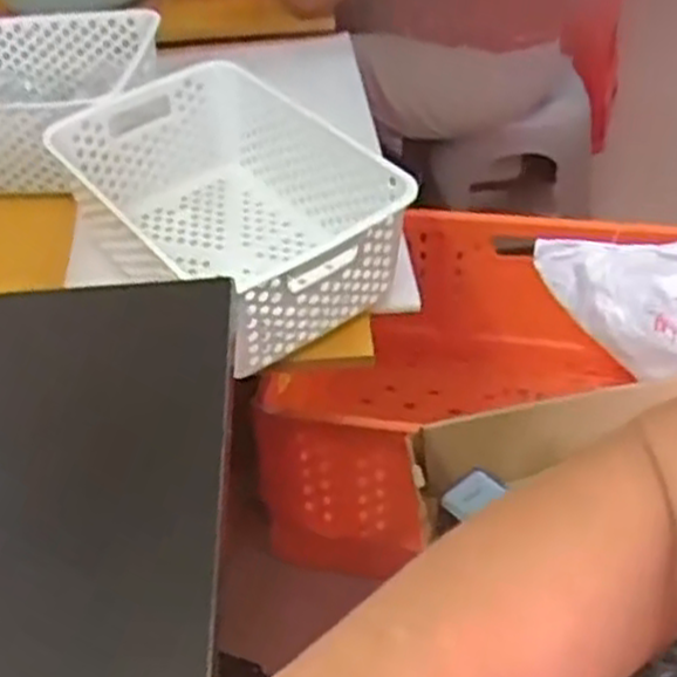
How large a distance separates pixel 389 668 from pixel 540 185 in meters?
1.911

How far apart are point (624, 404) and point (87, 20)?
0.691m

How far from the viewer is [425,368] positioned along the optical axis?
147.5 centimetres

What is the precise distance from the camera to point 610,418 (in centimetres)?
81.8

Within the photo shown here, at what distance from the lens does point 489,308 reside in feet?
4.569

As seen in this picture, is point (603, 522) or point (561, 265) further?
point (561, 265)

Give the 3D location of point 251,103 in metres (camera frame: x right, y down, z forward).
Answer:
(-0.087, -0.235, 0.916)

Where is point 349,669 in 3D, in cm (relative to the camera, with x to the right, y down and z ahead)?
(0.3, 8.4, 23.4)

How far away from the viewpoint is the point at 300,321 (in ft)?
2.424

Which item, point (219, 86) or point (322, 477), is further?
point (322, 477)

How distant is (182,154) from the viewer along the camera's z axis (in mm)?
931

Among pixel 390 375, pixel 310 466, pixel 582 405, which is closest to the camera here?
pixel 582 405

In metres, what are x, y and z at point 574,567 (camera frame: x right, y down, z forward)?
(0.071, 0.069, 0.284)

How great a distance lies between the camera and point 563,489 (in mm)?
309

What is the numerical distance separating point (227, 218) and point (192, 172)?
0.232 feet

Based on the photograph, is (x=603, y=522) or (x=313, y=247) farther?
(x=313, y=247)

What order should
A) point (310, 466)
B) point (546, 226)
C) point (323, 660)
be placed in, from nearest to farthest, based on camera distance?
point (323, 660)
point (310, 466)
point (546, 226)

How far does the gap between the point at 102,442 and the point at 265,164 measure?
497 millimetres

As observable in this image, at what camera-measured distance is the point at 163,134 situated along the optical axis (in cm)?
90.6

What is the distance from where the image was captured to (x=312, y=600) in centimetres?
122.4

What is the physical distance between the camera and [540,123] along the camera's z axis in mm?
1714

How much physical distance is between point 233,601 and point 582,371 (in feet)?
2.093

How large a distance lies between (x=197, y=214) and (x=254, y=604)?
0.547 meters
